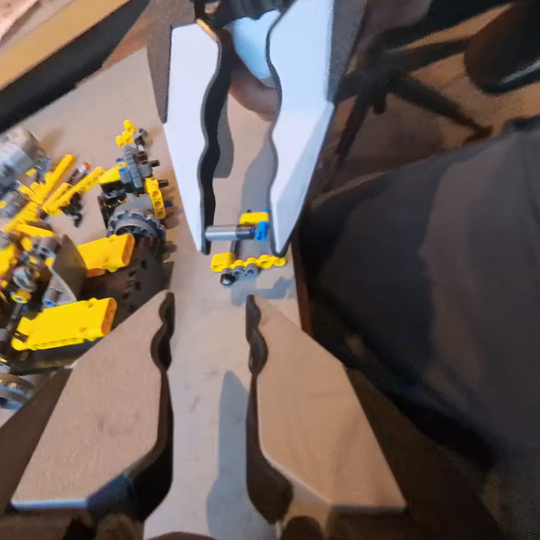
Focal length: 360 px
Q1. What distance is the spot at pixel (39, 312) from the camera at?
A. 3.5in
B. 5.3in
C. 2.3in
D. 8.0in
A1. D

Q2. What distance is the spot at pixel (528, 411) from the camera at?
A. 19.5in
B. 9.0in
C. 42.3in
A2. B

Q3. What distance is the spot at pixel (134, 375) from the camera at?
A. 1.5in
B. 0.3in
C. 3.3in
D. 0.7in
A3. C

